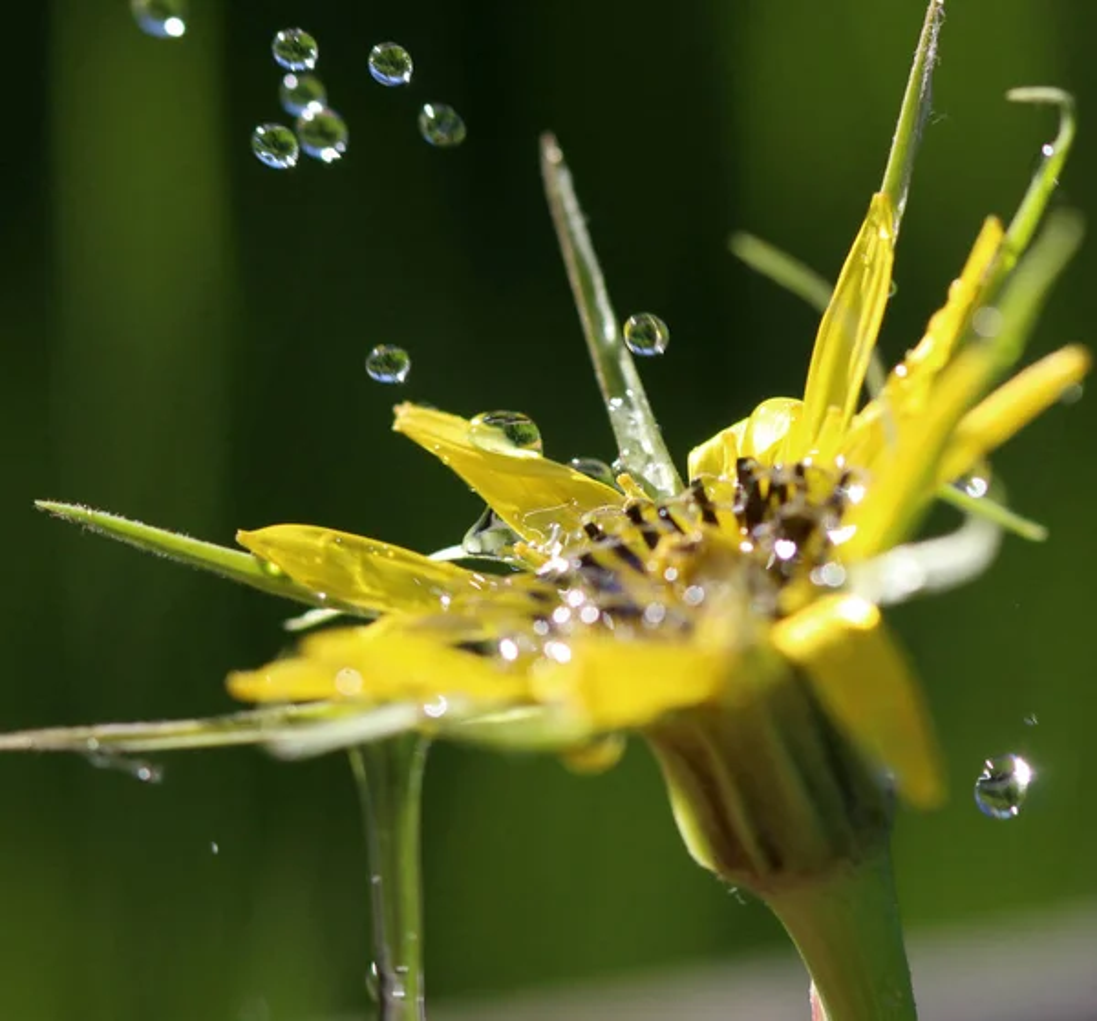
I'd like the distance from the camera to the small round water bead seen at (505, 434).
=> Approximately 14.1 centimetres.
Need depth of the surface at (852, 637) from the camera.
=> Approximately 10.1 centimetres.
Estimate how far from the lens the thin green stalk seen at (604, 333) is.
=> Approximately 13.3 centimetres.
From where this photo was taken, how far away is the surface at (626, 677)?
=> Approximately 9.5 centimetres.
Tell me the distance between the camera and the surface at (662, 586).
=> Approximately 12.3 centimetres.
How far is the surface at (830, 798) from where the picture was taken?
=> Approximately 11.3 centimetres.
